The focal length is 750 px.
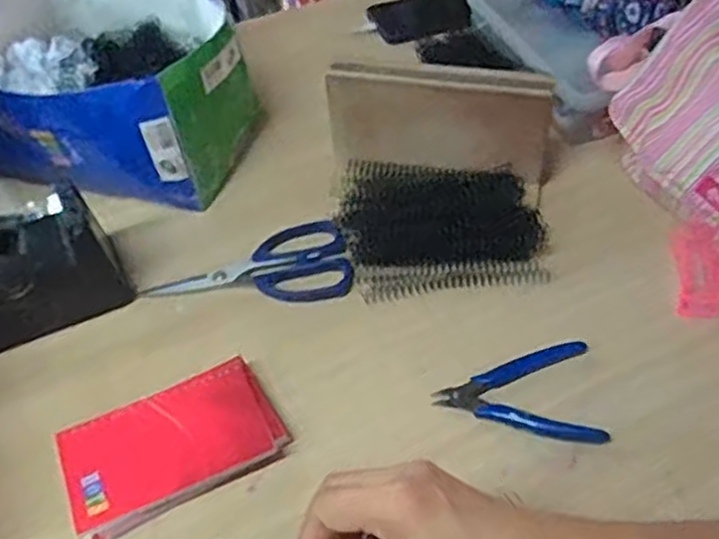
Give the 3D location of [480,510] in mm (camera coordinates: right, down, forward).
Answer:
(58, 112, 344)

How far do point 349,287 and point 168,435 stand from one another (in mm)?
188

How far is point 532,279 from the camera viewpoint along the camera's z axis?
641mm

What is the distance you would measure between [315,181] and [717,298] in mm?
393

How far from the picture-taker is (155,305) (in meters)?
0.65

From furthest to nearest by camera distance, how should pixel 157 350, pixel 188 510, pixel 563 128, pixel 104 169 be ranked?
pixel 563 128 → pixel 104 169 → pixel 157 350 → pixel 188 510

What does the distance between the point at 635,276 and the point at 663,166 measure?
10.2cm

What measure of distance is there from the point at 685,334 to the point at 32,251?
1.717 feet

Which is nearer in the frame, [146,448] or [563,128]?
[146,448]

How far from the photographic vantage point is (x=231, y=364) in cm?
57.7

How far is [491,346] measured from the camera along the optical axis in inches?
24.40

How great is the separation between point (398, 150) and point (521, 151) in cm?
11.7

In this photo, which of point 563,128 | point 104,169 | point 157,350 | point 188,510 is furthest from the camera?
point 563,128

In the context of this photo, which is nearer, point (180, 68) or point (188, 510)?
point (188, 510)

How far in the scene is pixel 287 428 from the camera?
1.848 feet

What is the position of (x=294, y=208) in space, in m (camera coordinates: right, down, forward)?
(-0.059, -0.060, 0.742)

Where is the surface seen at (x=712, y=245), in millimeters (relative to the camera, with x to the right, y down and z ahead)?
(317, -22, 637)

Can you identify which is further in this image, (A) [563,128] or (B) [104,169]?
(A) [563,128]

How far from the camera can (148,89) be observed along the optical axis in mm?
619

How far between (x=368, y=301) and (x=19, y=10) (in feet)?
1.55

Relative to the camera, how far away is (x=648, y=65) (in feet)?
2.15

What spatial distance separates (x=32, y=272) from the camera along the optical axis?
61.3 cm

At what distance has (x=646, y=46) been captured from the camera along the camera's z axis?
2.231ft
